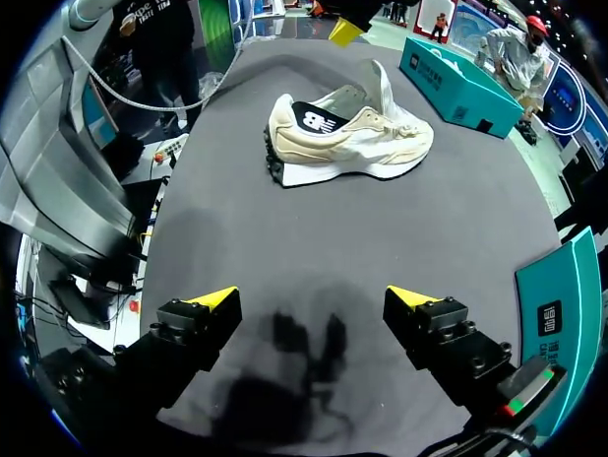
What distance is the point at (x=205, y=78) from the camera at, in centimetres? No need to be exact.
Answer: 191 centimetres.
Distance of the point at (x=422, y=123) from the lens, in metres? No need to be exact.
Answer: 0.28 metres.
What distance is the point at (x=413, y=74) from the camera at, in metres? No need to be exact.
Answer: 0.47 metres.
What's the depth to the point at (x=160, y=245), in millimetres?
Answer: 258 millimetres.
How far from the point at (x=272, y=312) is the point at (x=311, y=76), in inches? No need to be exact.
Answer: 22 inches.
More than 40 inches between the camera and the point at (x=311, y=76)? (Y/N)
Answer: N.
